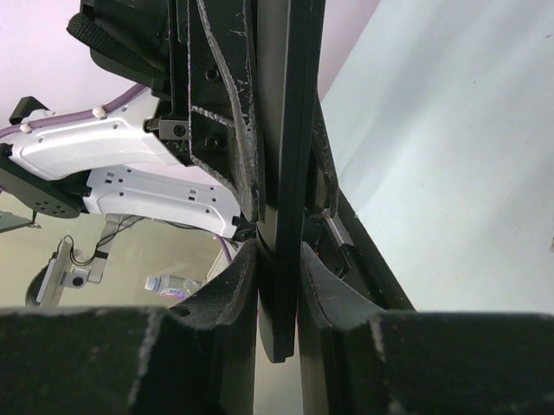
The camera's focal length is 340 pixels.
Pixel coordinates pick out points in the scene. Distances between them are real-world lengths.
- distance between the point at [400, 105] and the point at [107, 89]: 55 centimetres
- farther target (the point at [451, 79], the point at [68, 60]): the point at [68, 60]
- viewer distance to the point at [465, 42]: 40 centimetres
